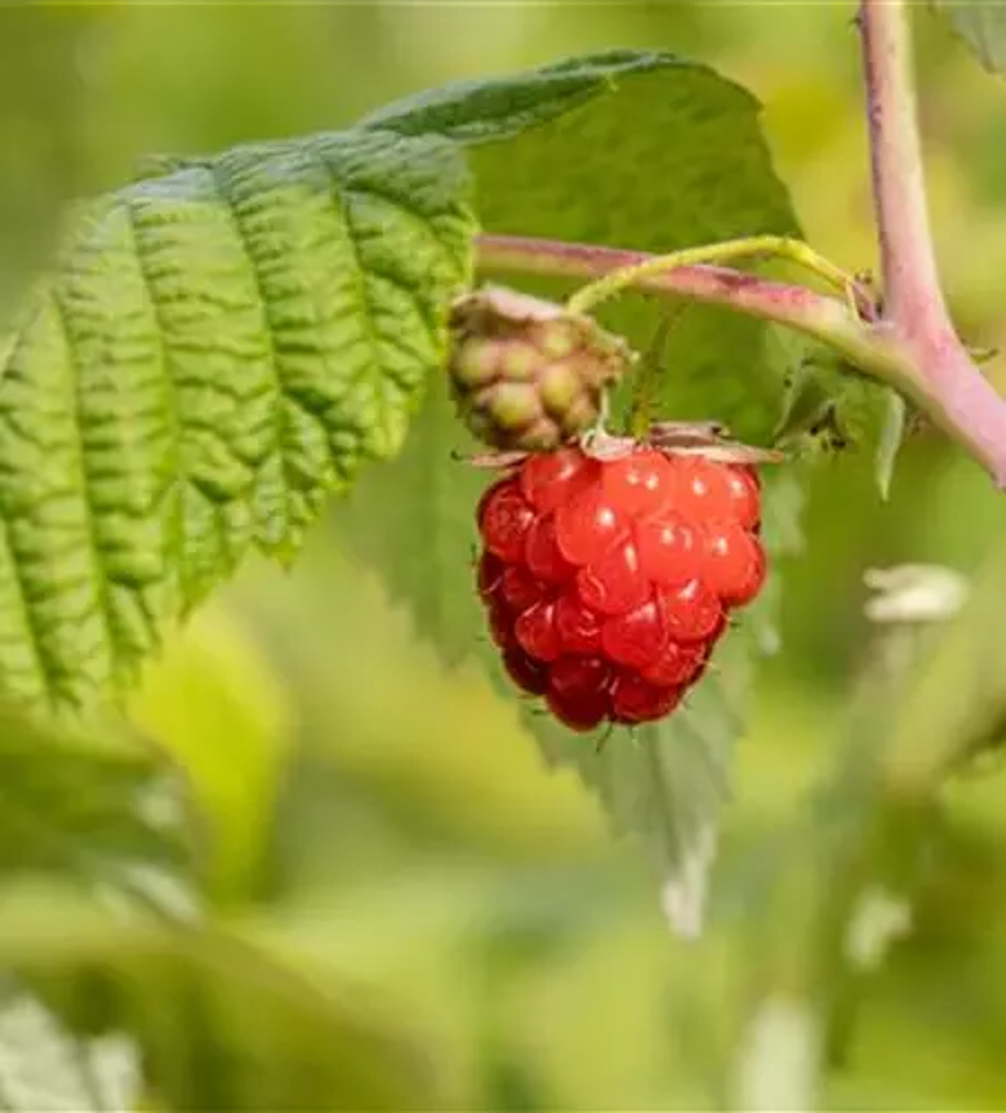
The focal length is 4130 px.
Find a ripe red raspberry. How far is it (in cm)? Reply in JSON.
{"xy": [615, 575], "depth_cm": 28.6}
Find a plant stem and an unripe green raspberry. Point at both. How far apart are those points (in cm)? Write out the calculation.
Plant stem: pixel (677, 281), depth ≈ 28.2 cm
Unripe green raspberry: pixel (528, 370), depth ≈ 27.0 cm
Offset across the image ≈ 1.2 cm
Depth offset = 28.2 - 27.0 = 1.2 cm
Straight-line distance = sqrt(offset across the image^2 + depth offset^2) = sqrt(1.2^2 + 1.2^2) = 1.7 cm
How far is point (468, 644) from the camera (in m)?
0.339
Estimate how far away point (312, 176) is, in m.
0.288
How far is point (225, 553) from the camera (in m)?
0.280
